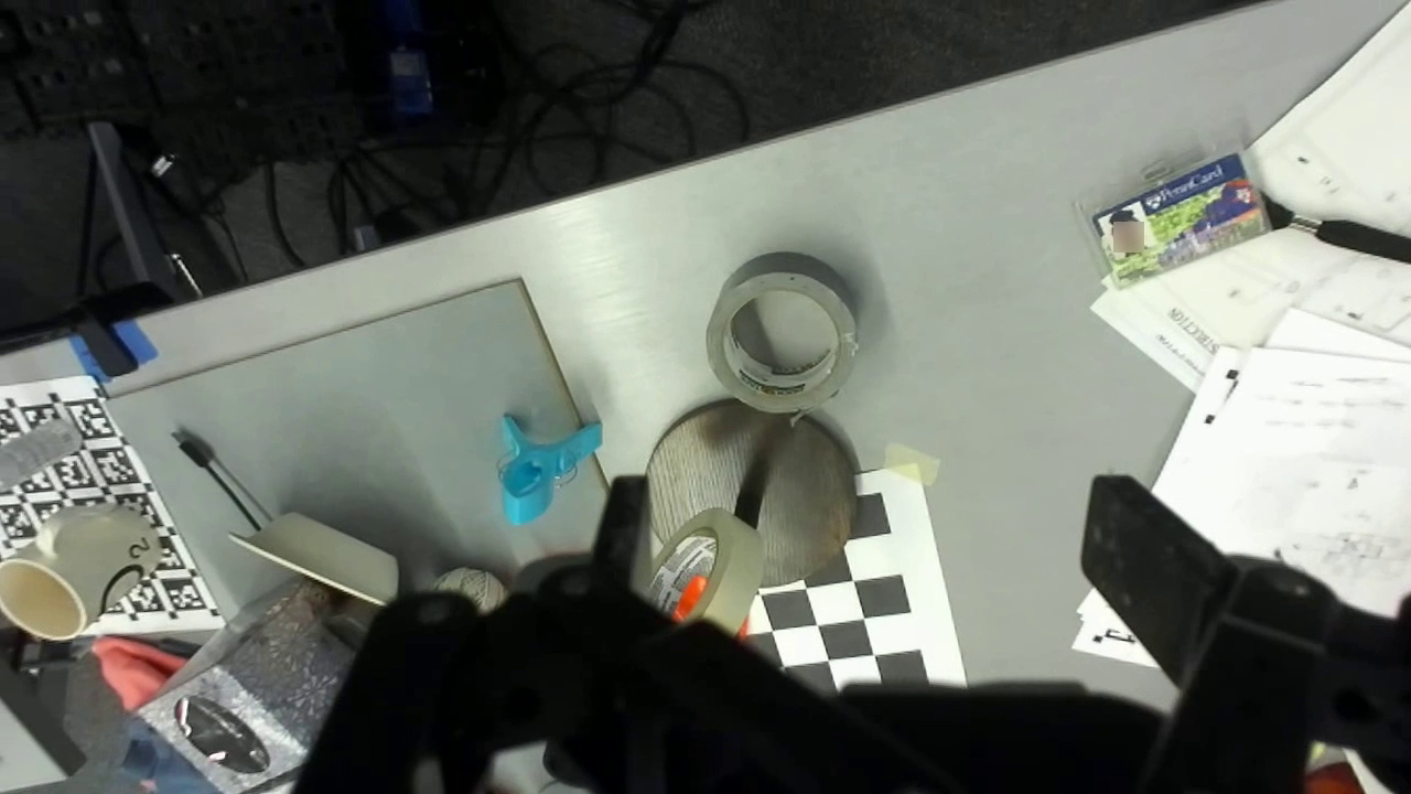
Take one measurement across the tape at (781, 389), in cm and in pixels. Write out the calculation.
Physical span ~ 10.1 cm
Opposite edges: (707, 333), (857, 333)
Apparent span = 857 - 707 = 150 px
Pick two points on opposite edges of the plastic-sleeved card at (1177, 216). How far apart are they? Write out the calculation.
Physical span ~ 5.5 cm
Opposite edges: (1164, 182), (1195, 259)
Apparent span = sqrt((1195 - 1164)**2 + (259 - 182)**2) = 83 px
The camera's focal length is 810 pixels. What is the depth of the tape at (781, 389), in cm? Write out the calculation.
Distance = focal length * physical span / apparent span = 810 * 10.1 / 150 = 54.5 cm
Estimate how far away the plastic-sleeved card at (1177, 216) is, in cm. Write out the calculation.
Distance = focal length * physical span / apparent span = 810 * 5.5 / 83 = 53.7 cm
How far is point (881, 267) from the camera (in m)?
0.565
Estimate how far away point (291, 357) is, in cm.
67.3
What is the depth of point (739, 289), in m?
0.534
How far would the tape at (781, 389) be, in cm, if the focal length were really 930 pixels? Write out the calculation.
Distance = focal length * physical span / apparent span = 930 * 10.1 / 150 = 62.6 cm
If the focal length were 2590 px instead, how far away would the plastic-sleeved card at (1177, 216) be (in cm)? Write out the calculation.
Distance = focal length * physical span / apparent span = 2590 * 5.5 / 83 = 171.6 cm
